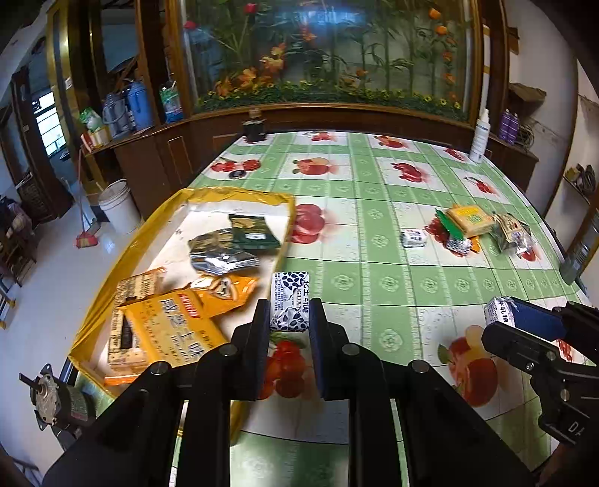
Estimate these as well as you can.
Depth estimate for pixel x=347, y=403, please.
151mm.
Depth estimate for pixel x=318, y=240, please.
290mm.
Depth estimate for pixel x=254, y=54, please.
944mm.
Depth estimate for pixel x=470, y=355, please.
156mm.
Depth estimate for pixel x=400, y=281, please.
233mm.
